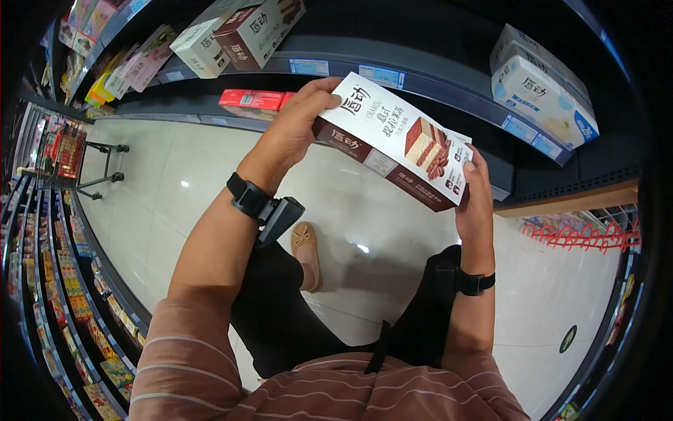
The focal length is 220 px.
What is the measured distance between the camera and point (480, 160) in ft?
0.90

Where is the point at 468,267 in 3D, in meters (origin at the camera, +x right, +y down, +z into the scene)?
(0.229, 0.093, 0.277)

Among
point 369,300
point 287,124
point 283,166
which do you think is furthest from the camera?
point 369,300

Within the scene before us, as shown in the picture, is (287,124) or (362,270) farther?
(362,270)

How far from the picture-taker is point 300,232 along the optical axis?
0.75 m

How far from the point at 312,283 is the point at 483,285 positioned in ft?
1.73

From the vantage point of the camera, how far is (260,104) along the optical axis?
521 millimetres

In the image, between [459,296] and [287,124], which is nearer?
[287,124]

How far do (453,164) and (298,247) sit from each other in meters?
0.57

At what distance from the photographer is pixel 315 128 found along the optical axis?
315 mm

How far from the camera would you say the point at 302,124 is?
244mm

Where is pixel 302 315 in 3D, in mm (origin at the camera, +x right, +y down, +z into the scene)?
(-50, 252, 463)

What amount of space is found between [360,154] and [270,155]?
0.12 meters

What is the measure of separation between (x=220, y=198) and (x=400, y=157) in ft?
0.77

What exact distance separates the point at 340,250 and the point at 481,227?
0.54 meters

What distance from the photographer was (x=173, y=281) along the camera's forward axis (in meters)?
0.23

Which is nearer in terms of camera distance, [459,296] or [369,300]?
[459,296]

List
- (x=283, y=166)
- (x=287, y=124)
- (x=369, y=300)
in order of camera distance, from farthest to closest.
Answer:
(x=369, y=300) → (x=283, y=166) → (x=287, y=124)

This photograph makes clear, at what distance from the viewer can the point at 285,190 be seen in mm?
843

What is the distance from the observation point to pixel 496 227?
0.58 m

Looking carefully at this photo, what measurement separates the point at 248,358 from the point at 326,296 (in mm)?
416

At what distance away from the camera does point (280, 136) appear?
24.3 cm

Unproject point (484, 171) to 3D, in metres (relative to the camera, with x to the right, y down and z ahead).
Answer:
(0.255, -0.060, 0.269)
